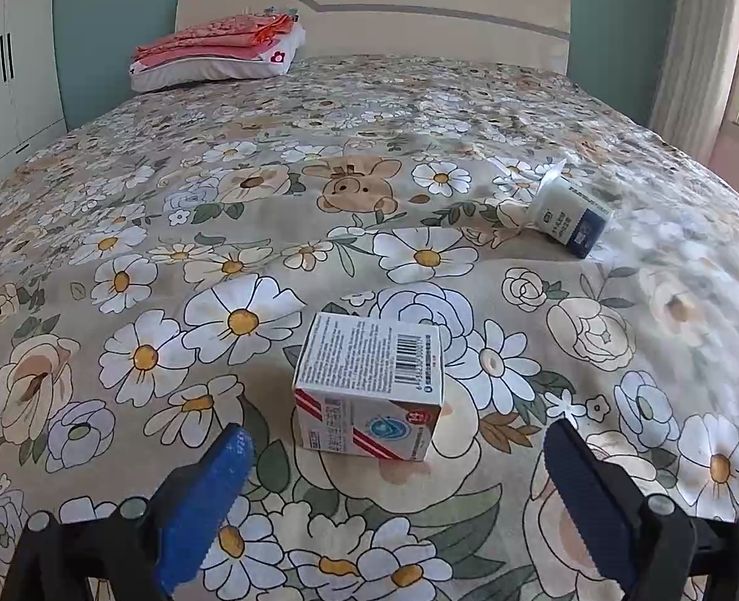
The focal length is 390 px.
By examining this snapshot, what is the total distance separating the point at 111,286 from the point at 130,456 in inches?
6.09

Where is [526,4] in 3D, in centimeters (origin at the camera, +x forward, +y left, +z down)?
(121.9, -64.7, -132.7)

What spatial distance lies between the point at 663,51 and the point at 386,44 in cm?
140.4

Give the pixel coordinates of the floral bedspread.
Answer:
[83, 257]

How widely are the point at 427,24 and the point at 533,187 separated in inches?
54.60

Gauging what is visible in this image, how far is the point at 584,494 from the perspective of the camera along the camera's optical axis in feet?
0.253

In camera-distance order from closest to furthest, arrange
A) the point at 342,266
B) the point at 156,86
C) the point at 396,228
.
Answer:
the point at 342,266
the point at 396,228
the point at 156,86

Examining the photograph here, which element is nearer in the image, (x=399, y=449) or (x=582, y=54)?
(x=399, y=449)

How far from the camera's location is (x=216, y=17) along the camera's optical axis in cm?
128.4

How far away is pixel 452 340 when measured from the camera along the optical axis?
21.7 centimetres

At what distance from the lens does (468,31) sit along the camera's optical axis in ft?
4.305

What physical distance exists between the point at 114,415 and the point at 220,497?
11.8 centimetres

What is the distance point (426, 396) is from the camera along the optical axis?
0.446ft

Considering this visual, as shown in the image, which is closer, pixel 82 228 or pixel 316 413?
pixel 316 413

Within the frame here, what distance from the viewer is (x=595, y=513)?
2.75 inches

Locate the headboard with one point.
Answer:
(429, 21)

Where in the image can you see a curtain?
[705,30]

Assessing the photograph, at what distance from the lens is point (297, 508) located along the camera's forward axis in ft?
0.453

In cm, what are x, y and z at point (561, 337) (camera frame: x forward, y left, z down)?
(21.5, -11.8, 2.2)

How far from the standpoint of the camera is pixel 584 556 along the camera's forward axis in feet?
0.386
